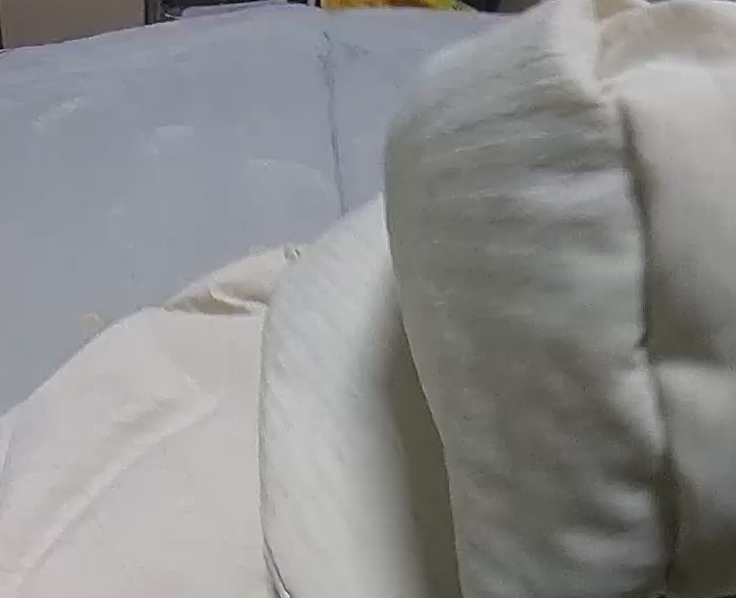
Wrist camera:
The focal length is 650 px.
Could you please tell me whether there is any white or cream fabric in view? Yes, there is white and cream fabric in view.
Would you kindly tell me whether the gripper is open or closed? I can't tell whether the gripper is open or closed, because no fingers or jaws are clearly visible in the photo.
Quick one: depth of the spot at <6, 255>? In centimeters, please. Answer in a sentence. The spot at <6, 255> lies at roughly 42.6 cm from the camera.
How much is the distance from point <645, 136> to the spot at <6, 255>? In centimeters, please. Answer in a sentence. Measured point to point, point <645, 136> and the spot at <6, 255> are 46.6 cm apart.
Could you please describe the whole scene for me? Thick, padded white fabric is folded over on the right side, with smoother cream cloth spread out at the lower left. Behind them is a pale blue-grey surface with a dark line running down it. A few partly visible items, including something yellow, appear along the top edge.
